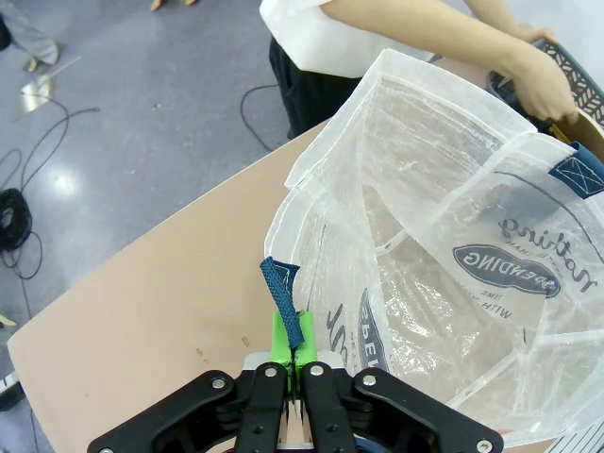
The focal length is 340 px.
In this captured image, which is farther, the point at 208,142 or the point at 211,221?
the point at 208,142

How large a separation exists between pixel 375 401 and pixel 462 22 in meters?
0.418

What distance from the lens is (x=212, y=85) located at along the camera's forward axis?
161.7 cm

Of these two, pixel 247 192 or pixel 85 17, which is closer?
pixel 247 192

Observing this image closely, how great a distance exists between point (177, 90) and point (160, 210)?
0.682m

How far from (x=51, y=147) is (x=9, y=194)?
0.400 metres

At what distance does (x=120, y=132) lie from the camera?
5.198ft

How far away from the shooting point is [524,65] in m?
0.306

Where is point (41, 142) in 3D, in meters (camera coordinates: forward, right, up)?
(1.639, -1.558, 0.563)

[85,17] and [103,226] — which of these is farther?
[85,17]

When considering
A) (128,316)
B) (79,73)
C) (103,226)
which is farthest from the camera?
(79,73)

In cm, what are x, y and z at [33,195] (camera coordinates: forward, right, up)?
(153.9, -148.7, 21.6)

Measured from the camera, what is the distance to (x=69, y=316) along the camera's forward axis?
0.406 m

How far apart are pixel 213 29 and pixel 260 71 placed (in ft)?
1.646

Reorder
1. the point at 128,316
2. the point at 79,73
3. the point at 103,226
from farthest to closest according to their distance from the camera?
the point at 79,73
the point at 103,226
the point at 128,316

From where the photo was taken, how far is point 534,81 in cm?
30.8

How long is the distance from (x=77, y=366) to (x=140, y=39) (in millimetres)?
2121

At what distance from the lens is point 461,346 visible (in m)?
0.316

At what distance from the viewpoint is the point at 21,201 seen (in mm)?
1532

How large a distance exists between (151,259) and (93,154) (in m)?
1.515

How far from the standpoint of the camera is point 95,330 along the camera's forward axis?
1.311ft

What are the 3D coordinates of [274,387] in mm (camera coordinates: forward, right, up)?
(95, -6, -46)

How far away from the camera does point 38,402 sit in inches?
14.74
